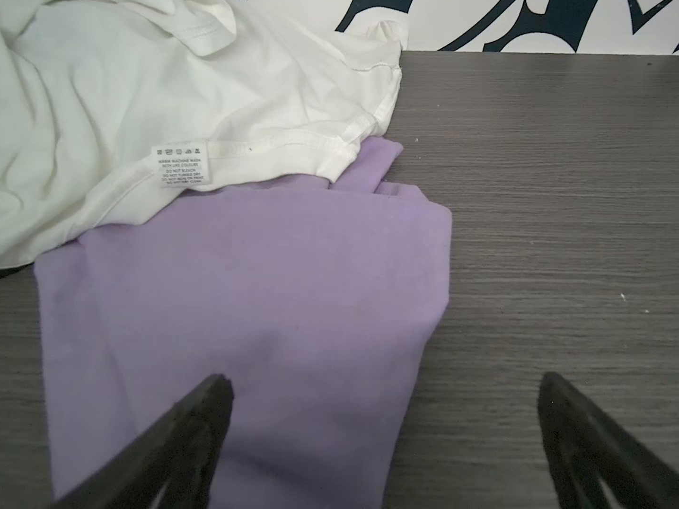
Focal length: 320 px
> To centre the printed label at 180,159 in a zoomed-in view, which direction should the view window pan, right or left?
left
> If I pad the canvas so the printed label at 180,159 ends up centred, which side needs no padding, left or right?
right
